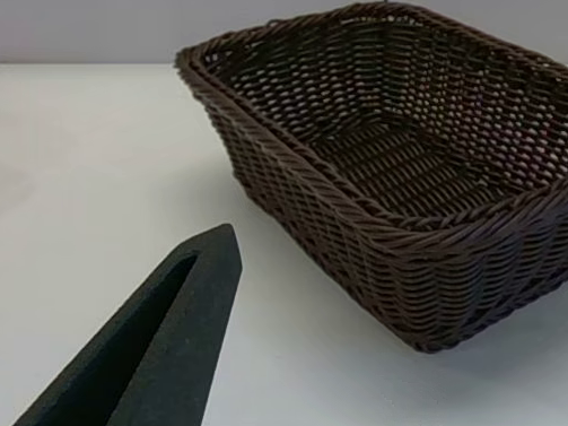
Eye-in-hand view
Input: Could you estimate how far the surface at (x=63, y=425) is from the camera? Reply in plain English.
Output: The z-distance from the camera to the surface at (x=63, y=425) is 8.8 cm.
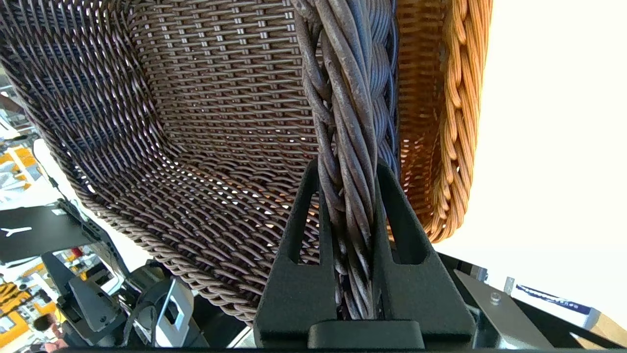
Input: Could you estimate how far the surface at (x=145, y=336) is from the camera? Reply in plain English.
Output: The z-distance from the camera to the surface at (x=145, y=336) is 48.9 cm.
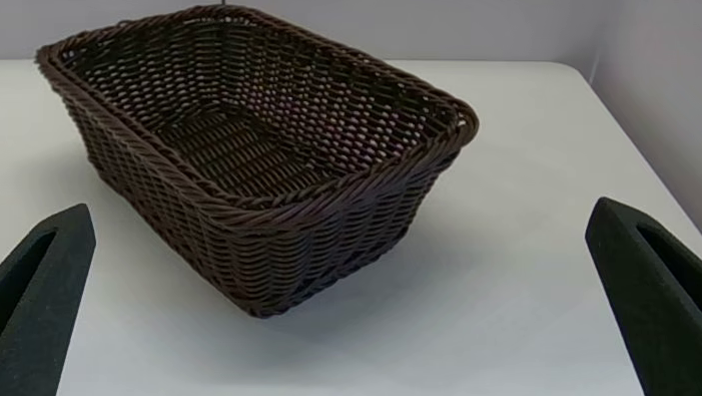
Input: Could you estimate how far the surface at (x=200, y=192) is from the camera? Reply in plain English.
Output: The z-distance from the camera to the surface at (x=200, y=192) is 31.8 cm.
